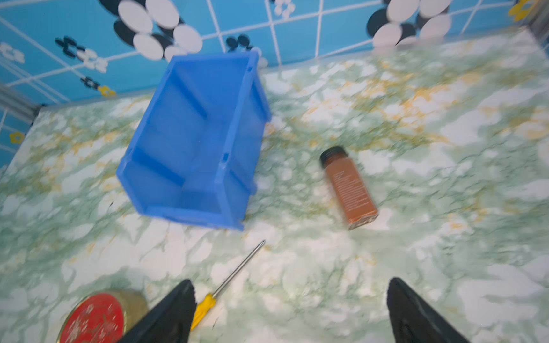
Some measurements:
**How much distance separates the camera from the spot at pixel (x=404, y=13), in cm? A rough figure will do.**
roughly 40 cm

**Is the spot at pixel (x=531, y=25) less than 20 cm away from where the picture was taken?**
nope

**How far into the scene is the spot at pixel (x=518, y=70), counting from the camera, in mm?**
roughly 346 mm

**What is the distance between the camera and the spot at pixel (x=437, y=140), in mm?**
roughly 326 mm

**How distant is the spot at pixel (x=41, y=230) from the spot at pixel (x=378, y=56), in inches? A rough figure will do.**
roughly 28 in

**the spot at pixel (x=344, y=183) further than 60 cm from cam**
nope

